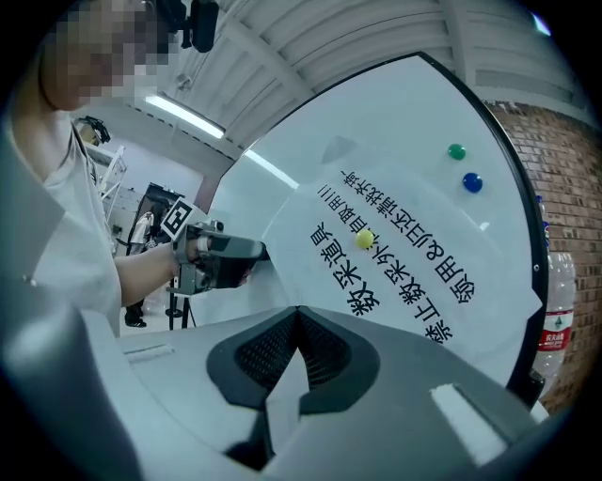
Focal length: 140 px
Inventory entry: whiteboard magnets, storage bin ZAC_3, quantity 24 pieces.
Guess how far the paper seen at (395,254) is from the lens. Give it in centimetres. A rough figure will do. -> 11
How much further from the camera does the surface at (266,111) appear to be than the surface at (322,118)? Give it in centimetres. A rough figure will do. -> 99
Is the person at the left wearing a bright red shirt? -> No, it's a white top
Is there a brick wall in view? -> Yes, on the right
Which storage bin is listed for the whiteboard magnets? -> ZAC_3
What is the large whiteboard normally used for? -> Writing and displaying notes
